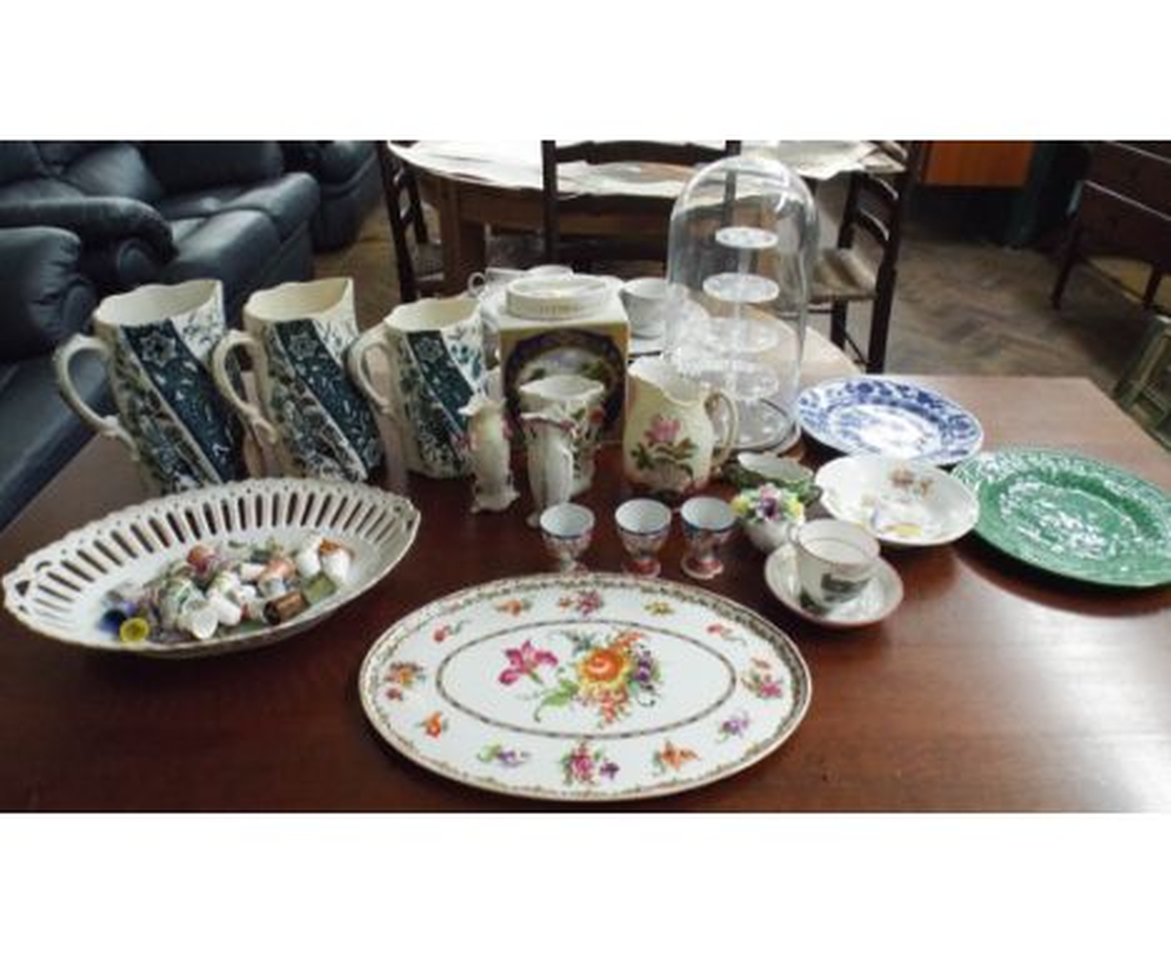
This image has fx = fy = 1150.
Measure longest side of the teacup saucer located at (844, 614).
Approximately 5.1 in.

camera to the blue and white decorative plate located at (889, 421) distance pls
Roughly 54.5 in.

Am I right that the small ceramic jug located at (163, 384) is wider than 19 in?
No.

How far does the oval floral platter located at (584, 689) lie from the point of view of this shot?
40.3 in, roughly.

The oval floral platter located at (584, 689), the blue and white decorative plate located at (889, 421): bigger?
I'd go with the oval floral platter.

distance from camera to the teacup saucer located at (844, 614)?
Close to 42.6 in.

